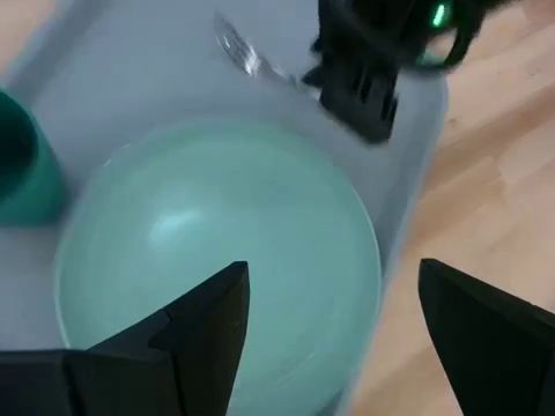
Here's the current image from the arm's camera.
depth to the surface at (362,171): 383 mm
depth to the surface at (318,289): 345 mm
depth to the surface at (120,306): 301 mm
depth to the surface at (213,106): 353 mm
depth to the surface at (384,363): 354 mm
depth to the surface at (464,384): 80 mm
